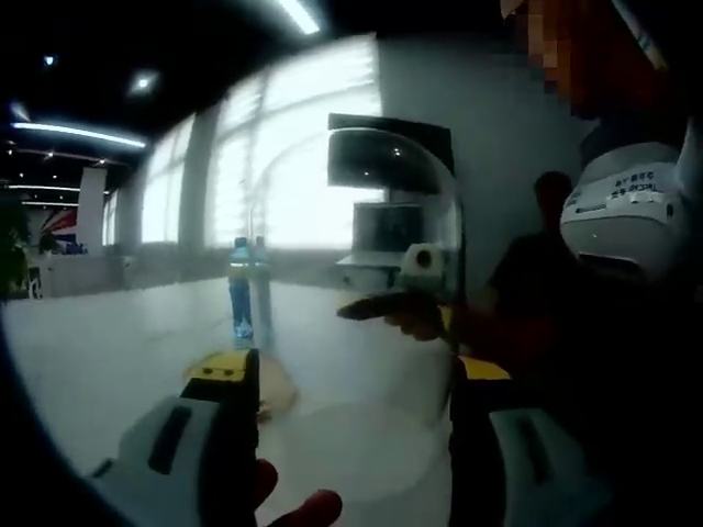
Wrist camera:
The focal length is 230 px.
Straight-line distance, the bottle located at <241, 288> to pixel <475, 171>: 124 centimetres.
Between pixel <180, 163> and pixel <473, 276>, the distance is 352 centimetres.
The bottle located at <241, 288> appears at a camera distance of 43 centimetres.
